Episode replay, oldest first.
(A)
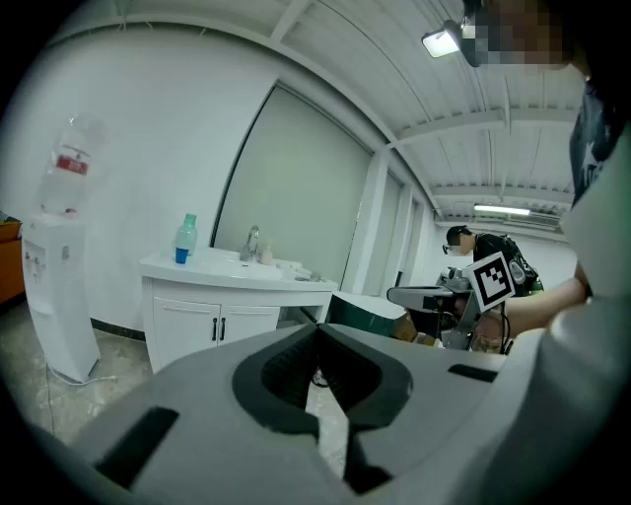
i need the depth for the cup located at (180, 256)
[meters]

0.555

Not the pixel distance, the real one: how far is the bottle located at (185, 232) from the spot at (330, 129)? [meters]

1.774

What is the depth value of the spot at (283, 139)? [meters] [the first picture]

1.180

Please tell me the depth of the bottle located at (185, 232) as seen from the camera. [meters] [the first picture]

0.688

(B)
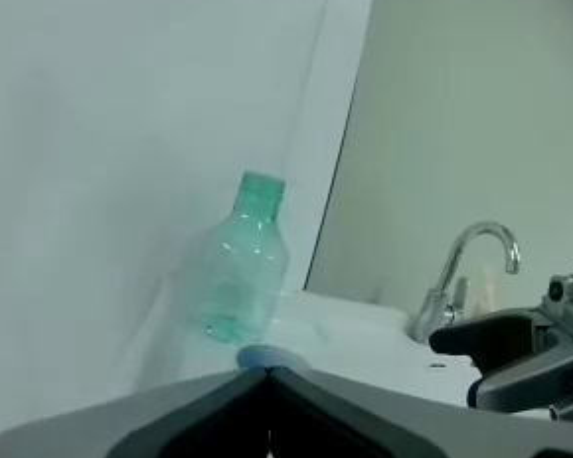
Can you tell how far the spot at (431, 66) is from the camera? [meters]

0.710

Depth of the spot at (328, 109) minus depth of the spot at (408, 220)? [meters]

-0.193

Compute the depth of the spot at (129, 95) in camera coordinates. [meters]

0.478

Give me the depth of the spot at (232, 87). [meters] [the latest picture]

0.506

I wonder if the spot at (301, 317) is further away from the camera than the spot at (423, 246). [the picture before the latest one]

No

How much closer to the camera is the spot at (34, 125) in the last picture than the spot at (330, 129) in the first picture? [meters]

0.997

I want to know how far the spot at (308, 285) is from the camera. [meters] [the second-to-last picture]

0.814

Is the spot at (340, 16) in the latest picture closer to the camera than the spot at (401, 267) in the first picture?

Yes

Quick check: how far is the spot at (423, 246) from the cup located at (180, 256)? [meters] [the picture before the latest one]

4.008

